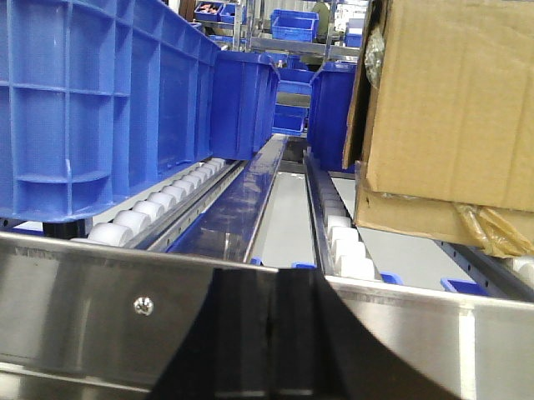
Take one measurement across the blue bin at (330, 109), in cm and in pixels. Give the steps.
True size ~ 17.2 cm
Opposite edges: (330, 170), (331, 62)
Size in pixels = sqrt((331 - 330)**2 + (170 - 62)**2) = 108 px
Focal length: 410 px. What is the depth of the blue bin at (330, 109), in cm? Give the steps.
Distance = focal length * true size / size in pixels = 410 * 17.2 / 108 = 65.3 cm
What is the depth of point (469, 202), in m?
0.339
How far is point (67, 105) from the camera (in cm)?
24.9
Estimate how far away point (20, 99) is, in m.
0.242
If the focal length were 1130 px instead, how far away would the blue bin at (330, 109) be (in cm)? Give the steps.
Distance = focal length * true size / size in pixels = 1130 * 17.2 / 108 = 180.0 cm
